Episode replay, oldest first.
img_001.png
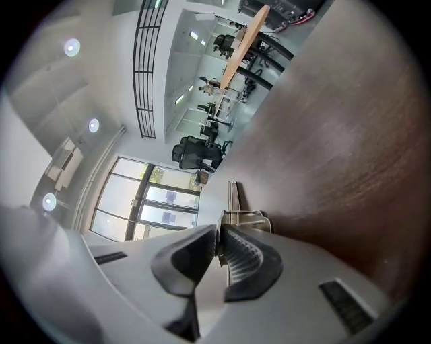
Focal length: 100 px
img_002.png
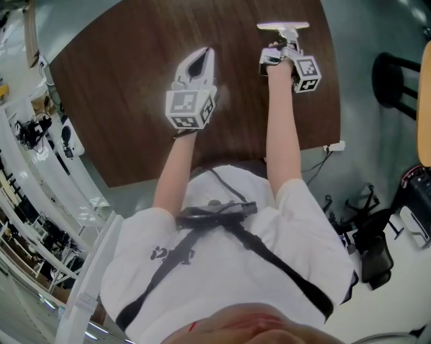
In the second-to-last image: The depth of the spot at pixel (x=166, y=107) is 3.40 metres.
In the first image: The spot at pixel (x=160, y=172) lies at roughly 4.37 metres from the camera.
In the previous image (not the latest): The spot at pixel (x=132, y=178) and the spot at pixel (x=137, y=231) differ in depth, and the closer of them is the spot at pixel (x=137, y=231).
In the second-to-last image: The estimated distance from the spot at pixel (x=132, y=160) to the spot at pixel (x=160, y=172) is 1.60 metres.
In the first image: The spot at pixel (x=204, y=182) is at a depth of 4.38 metres.
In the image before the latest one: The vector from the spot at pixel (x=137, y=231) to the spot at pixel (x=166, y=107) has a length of 4.93 metres.
